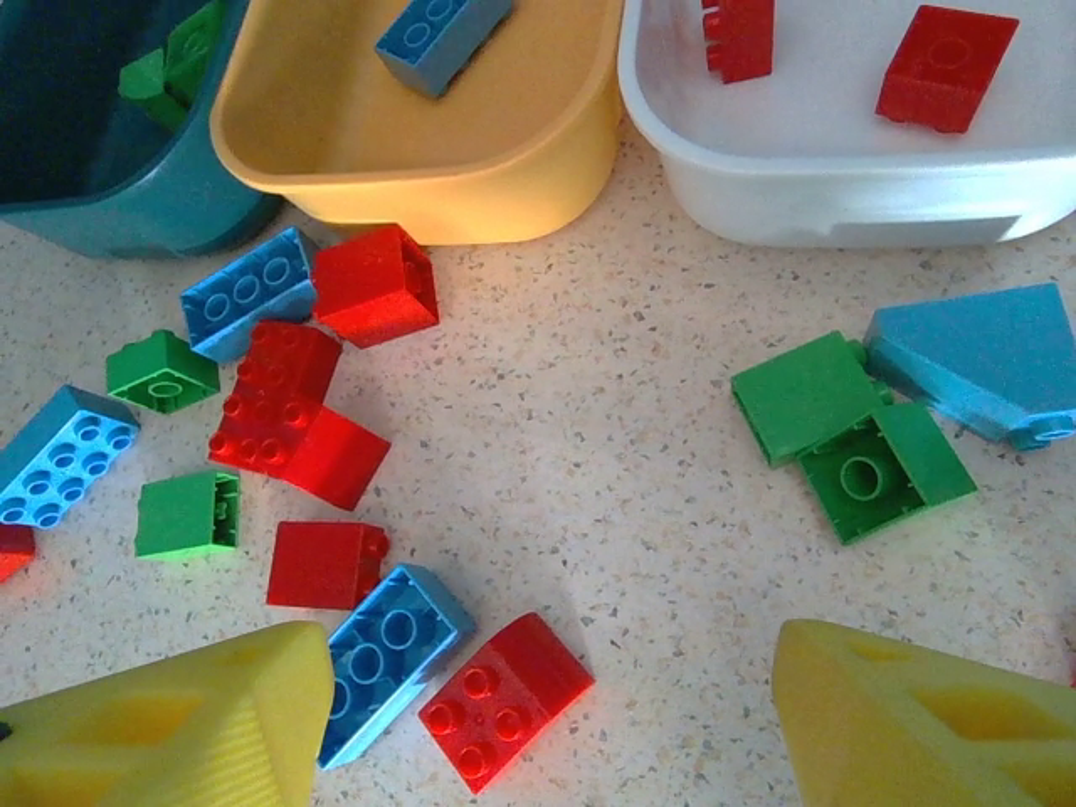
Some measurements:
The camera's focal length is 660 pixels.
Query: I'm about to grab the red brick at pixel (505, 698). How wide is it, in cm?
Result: Approx. 3.1 centimeters.
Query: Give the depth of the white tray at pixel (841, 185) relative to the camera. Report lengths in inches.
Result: Approx. 7.3 inches.
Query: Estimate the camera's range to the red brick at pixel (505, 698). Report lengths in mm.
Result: Approx. 206 millimeters.
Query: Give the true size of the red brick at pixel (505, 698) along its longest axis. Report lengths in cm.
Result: Approx. 5.0 centimeters.
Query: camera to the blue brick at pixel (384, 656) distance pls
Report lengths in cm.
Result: Approx. 21.8 centimeters.
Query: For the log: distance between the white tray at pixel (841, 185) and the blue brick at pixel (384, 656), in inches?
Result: Approx. 8.0 inches.
